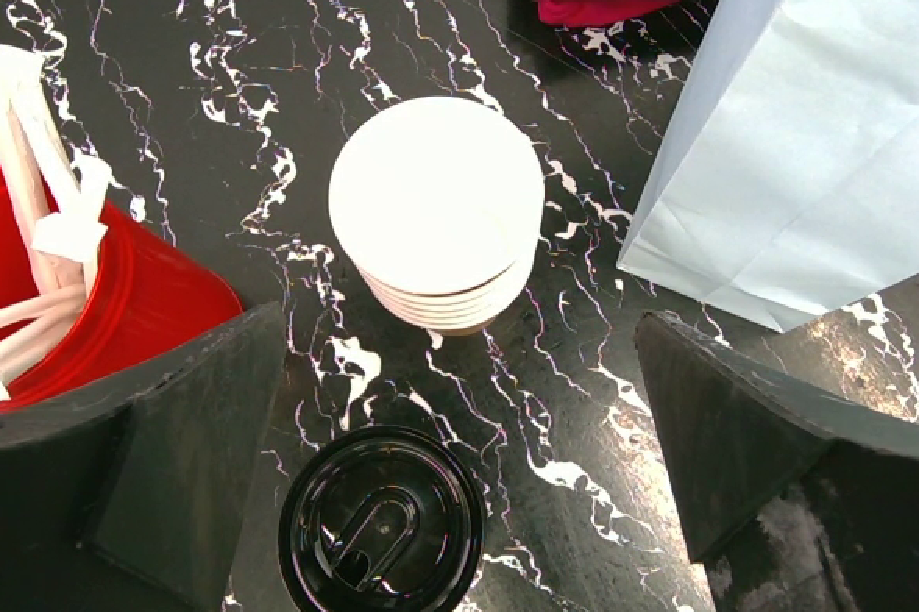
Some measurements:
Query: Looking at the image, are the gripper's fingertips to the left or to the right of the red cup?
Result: right
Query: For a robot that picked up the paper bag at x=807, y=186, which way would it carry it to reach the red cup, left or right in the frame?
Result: left
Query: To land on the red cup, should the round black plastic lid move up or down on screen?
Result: up
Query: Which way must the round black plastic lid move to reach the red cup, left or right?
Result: left
